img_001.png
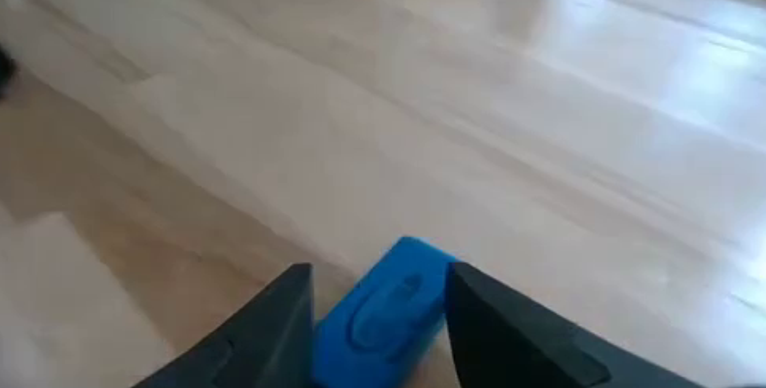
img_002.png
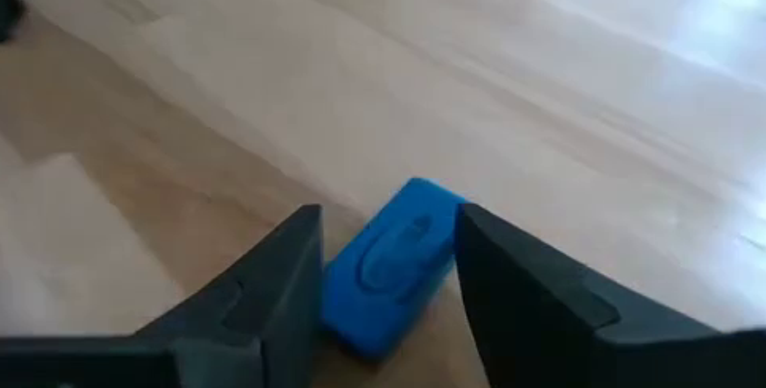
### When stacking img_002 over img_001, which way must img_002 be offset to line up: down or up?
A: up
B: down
B

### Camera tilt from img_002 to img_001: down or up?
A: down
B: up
B

